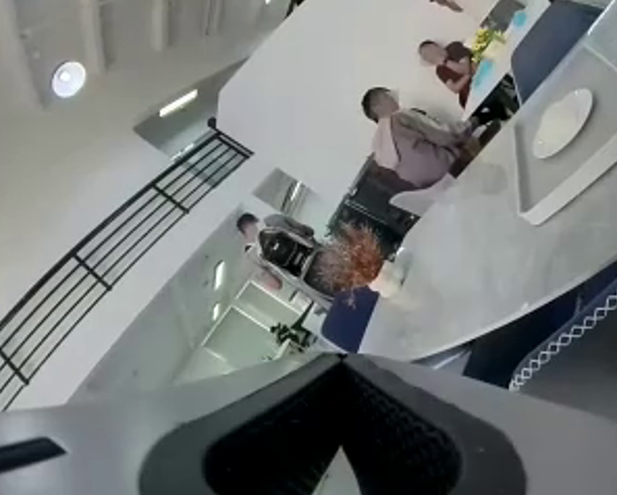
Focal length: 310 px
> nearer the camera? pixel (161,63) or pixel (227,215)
pixel (227,215)
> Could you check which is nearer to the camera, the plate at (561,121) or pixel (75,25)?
the plate at (561,121)
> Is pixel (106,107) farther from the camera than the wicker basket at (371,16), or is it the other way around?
no wicker basket in this image
